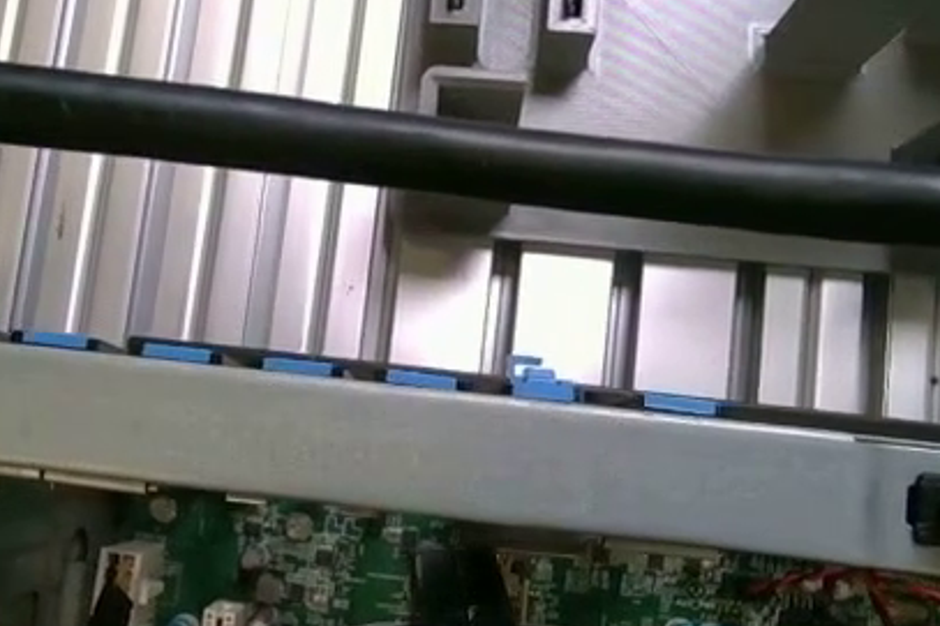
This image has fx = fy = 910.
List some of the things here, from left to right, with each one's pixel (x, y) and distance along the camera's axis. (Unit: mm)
blue plastic clip: [530, 379], 156 mm
blue plastic clip: [682, 405], 140 mm

